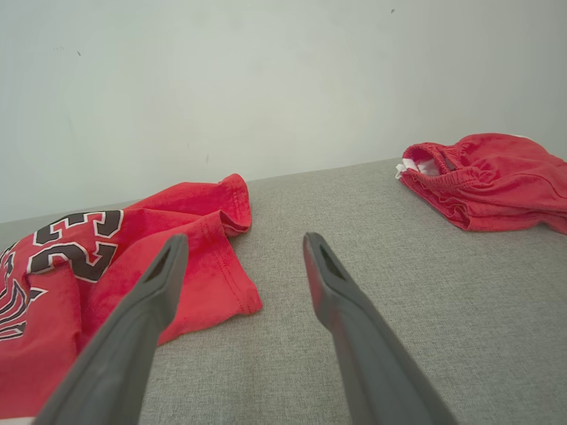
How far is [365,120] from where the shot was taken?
607mm

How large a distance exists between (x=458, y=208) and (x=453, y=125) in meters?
0.413

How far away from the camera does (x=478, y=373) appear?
0.168m

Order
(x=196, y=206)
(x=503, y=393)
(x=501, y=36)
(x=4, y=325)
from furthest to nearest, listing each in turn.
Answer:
(x=501, y=36) → (x=196, y=206) → (x=4, y=325) → (x=503, y=393)

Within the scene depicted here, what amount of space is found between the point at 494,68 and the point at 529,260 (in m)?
0.492

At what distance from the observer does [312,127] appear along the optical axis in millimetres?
609

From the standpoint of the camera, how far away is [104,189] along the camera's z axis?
645 mm

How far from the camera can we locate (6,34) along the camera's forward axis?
1.643ft

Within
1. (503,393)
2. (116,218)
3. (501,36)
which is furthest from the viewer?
(501,36)

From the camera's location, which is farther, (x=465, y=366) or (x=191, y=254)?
(x=191, y=254)

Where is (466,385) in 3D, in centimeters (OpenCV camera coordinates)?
(10.4, 9.8, 16.3)

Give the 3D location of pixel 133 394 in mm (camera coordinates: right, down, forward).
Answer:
(-33, 40, 57)

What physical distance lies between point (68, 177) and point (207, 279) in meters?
0.600

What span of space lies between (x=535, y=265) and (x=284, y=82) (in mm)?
485

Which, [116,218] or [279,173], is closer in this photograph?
[116,218]

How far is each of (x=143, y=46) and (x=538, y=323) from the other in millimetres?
663

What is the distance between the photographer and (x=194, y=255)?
24.7cm

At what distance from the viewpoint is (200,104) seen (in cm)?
57.9

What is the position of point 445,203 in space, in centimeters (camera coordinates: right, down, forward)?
(16.0, -0.8, 30.4)

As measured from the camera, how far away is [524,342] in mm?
181

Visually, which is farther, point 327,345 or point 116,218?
point 116,218

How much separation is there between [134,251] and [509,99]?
0.712m

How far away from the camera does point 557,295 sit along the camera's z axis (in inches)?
8.20
